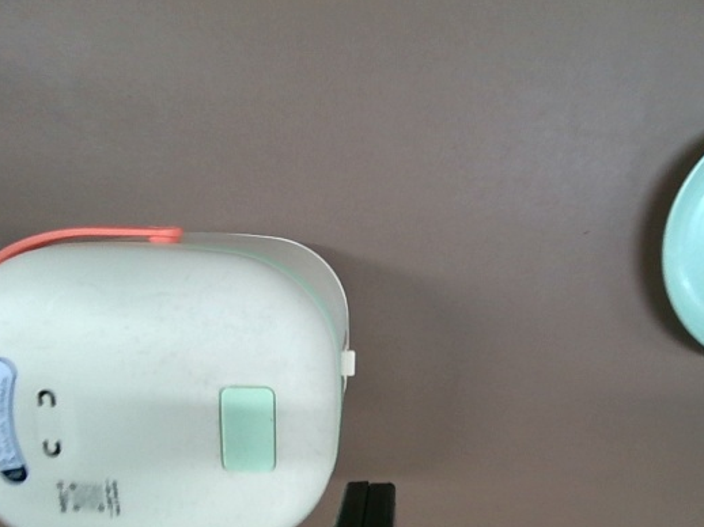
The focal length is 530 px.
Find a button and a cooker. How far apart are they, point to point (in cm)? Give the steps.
Button: at (250, 428), depth ≈ 24.3 cm
Cooker: at (142, 385), depth ≈ 23.4 cm
Gap in the image plane ≈ 5.1 cm
Depth gap = 24.3 − 23.4 = 0.9 cm
Distance = √(gap in the image plane² + depth gap²) = √(5.1² + 0.9²) = 5.2 cm
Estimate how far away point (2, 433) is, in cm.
23.8
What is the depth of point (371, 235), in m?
0.404
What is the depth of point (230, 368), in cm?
23.5
